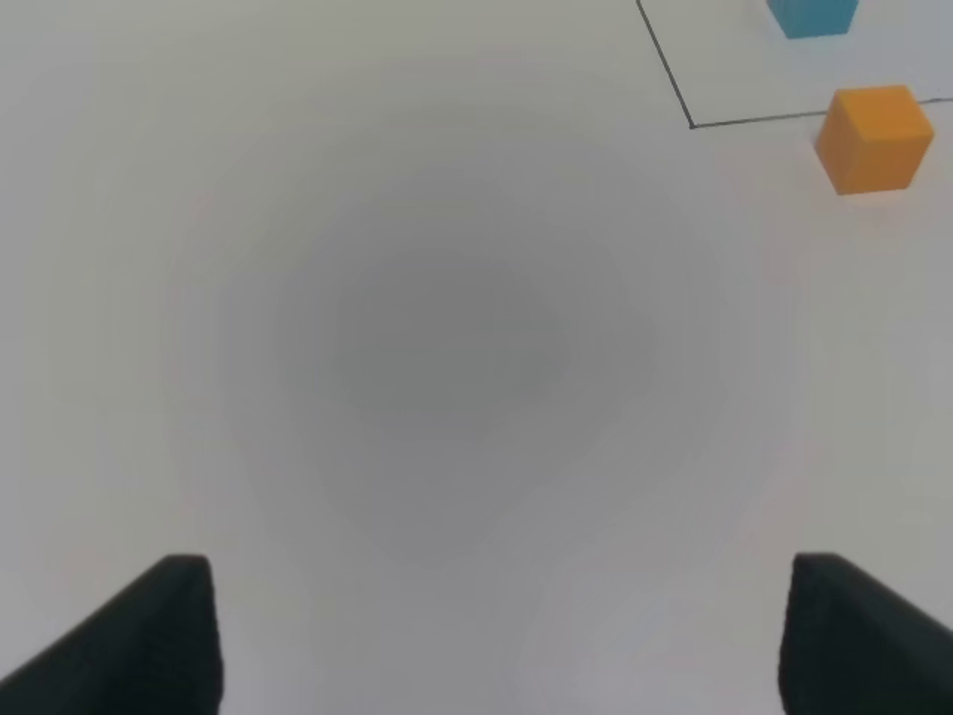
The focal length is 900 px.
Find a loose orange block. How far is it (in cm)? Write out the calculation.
Location: (874, 139)
Edge pixels: (870, 87), (877, 191)
Apparent size = sqrt((877 - 870)^2 + (191 - 87)^2) = 104 px
Physical size ≈ 5.6 cm
Distance = focal length * physical size / apparent size = 900 * 5.6 / 104 = 48.5 cm
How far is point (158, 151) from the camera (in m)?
0.53
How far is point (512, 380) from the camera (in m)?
0.42
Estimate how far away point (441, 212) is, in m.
0.49
